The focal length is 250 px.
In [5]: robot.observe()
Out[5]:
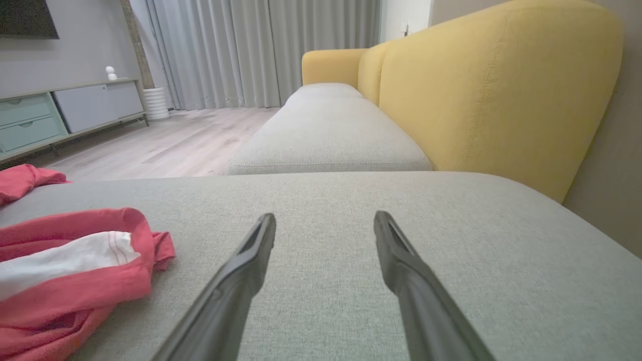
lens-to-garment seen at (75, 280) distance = 0.6 ft
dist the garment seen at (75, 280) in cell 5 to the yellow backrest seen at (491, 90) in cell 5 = 2.3 ft
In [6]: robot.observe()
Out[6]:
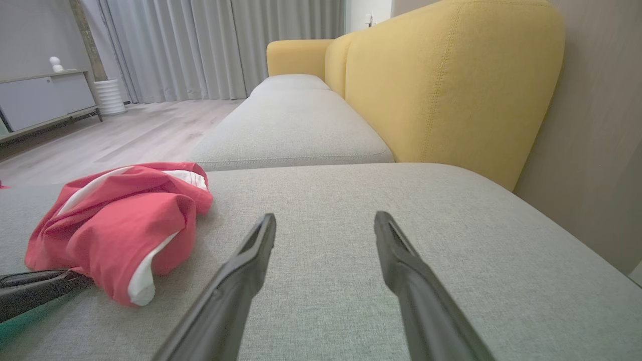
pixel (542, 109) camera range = 1.8 ft
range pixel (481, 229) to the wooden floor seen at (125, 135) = 8.4 ft
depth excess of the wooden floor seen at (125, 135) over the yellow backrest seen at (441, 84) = 4.8 ft
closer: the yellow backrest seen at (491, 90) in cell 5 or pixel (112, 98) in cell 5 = the yellow backrest seen at (491, 90) in cell 5
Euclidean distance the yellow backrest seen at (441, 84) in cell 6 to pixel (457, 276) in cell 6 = 1.5 ft
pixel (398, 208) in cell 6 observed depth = 1.1 ft
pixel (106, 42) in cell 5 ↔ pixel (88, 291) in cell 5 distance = 11.7 ft
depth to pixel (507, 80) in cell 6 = 1.7 ft
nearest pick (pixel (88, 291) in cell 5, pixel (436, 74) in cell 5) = pixel (88, 291) in cell 5
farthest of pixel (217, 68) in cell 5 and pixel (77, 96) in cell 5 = pixel (217, 68) in cell 5
